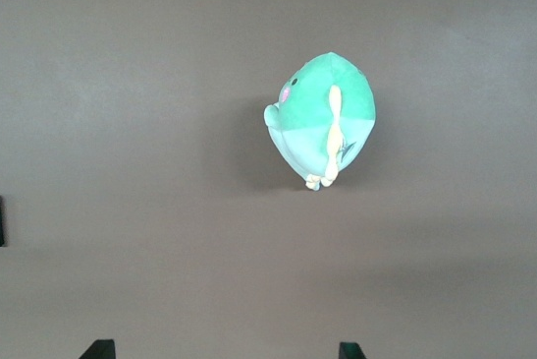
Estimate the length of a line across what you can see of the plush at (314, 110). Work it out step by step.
Actual size ~ 10.8 cm
Opposite edges: (285, 83), (358, 152)
Size in the image = sqrt((358 - 285)**2 + (152 - 83)**2) = 100 px
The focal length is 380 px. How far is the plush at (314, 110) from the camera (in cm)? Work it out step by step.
Depth = focal length * actual size / size in the image = 380 * 10.8 / 100 = 41.0 cm
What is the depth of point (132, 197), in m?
0.579
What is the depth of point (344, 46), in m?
0.533
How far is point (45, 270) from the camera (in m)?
0.603
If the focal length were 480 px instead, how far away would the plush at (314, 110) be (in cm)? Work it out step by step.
Depth = focal length * actual size / size in the image = 480 * 10.8 / 100 = 51.8 cm
